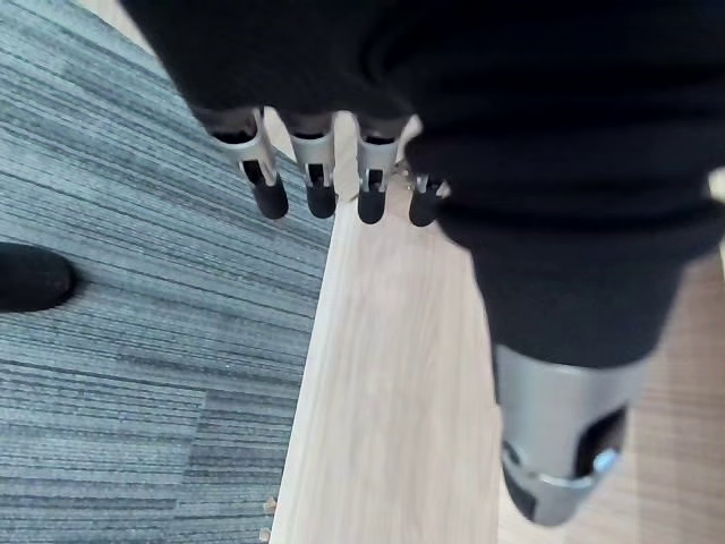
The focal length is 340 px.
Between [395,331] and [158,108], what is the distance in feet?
1.399

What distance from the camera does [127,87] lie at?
1.374ft

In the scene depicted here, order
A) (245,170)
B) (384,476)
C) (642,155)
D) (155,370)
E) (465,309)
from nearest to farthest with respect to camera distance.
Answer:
(642,155) < (245,170) < (155,370) < (384,476) < (465,309)

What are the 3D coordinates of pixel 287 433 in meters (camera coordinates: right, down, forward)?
(-0.112, 0.204, 0.457)

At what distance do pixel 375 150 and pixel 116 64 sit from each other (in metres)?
0.490

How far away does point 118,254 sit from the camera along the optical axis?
15.19 inches

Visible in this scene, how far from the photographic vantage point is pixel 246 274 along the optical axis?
46.1 centimetres

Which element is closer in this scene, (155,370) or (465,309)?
(155,370)

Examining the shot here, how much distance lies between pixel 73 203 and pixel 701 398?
2.389 feet

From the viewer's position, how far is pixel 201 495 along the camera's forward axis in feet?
1.281

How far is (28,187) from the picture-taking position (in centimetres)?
35.2

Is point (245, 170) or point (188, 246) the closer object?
point (245, 170)

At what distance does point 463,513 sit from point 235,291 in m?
0.453

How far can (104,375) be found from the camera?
361 millimetres

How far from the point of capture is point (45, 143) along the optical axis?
365 mm

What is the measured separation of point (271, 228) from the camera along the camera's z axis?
0.492 meters

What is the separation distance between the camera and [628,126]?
37 millimetres

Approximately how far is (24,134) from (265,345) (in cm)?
34.6

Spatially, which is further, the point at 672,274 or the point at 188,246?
the point at 188,246

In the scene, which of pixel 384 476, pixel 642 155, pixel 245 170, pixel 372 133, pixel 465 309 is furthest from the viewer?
pixel 465 309

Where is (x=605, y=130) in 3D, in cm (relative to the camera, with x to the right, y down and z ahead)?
(2.5, -1.6, 3.7)

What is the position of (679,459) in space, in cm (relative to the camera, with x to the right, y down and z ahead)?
(34.9, 20.2, 38.1)

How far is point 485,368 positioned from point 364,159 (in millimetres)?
525
